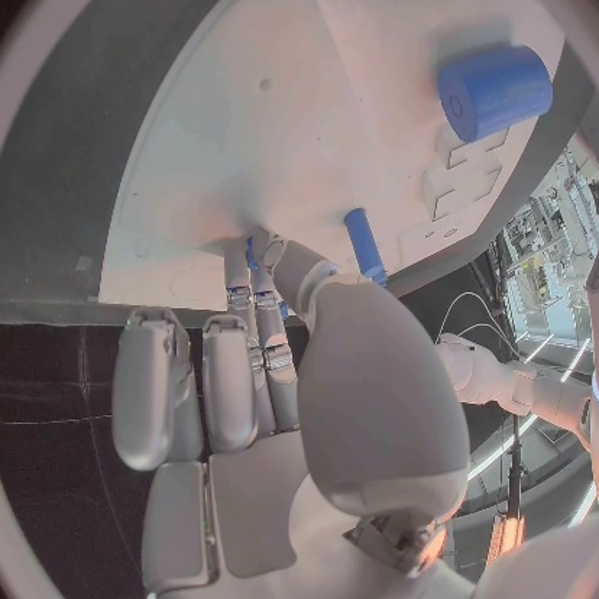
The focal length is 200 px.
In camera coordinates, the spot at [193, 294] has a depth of 195 millimetres.
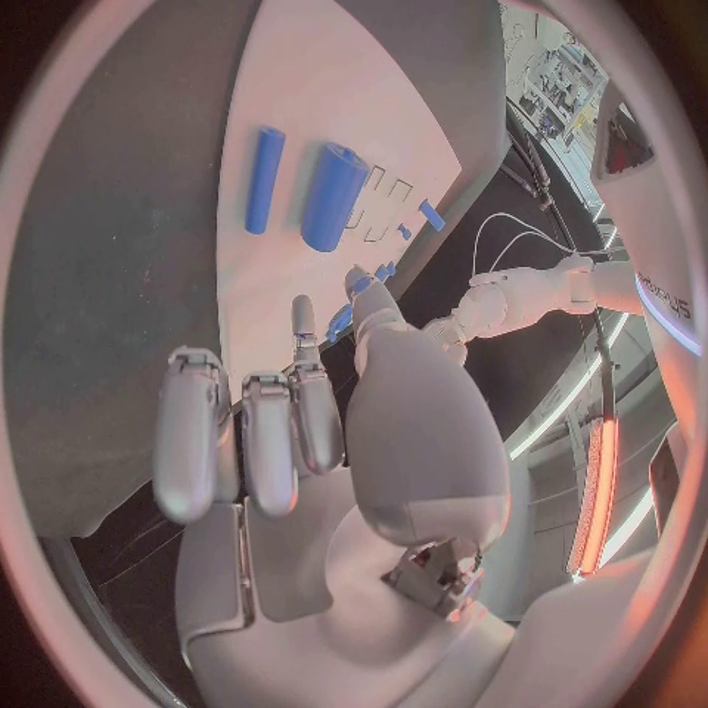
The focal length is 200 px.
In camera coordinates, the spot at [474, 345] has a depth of 900 millimetres.
